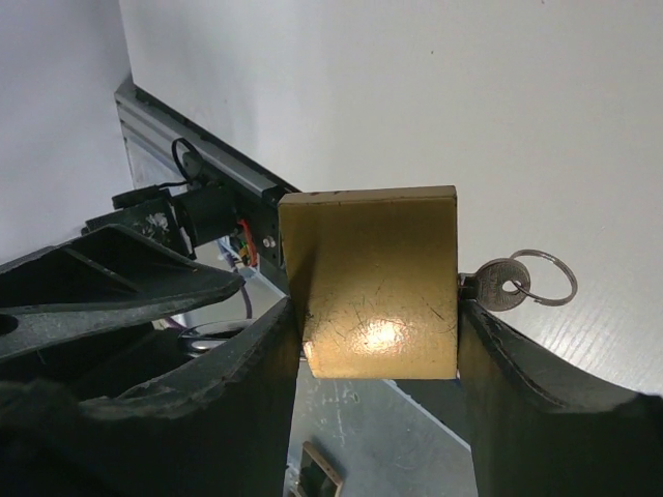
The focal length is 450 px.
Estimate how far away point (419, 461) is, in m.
0.471
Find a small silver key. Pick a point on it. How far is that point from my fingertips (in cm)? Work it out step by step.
Where the fingertips would meet: at (378, 302), depth ≈ 14.9 cm
Small silver key: at (503, 269), depth ≈ 14.4 cm
Ahead = object depth − fingertip depth = 14.4 − 14.9 = -0.5 cm
Right of the fingertips ≈ 4.1 cm
Down from the fingertips ≈ -1.1 cm
Straight-line distance = √(ahead² + right² + down²) = √((-0.5)² + 4.1² + (-1.1)²) = 4.3 cm
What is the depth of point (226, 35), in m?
0.430
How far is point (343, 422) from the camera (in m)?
0.554
